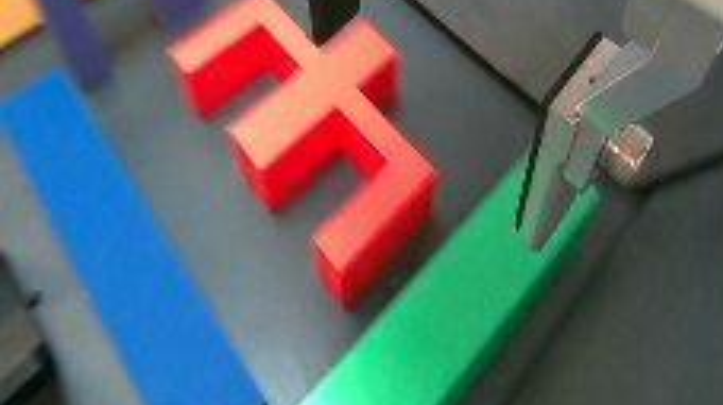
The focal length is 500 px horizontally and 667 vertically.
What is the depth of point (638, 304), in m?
0.233
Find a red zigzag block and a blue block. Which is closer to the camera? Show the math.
Red zigzag block: at (326, 103), depth ≈ 28.3 cm
Blue block: at (199, 397), depth ≈ 20.2 cm
Depths: 20.2 < 28.3
Closer: blue block
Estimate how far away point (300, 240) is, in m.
0.279
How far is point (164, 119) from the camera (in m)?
0.314
